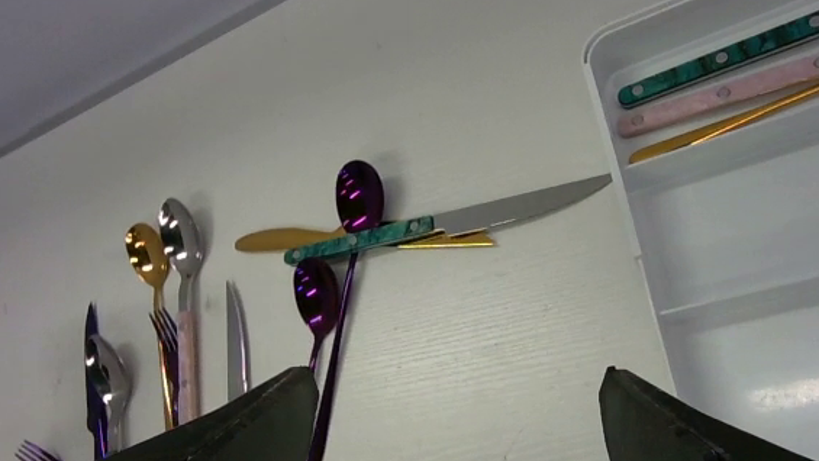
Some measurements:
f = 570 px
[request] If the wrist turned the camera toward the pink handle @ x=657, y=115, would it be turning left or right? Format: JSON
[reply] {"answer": "right"}
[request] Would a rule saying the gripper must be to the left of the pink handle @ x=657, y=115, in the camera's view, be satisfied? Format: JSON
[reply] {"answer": "yes"}
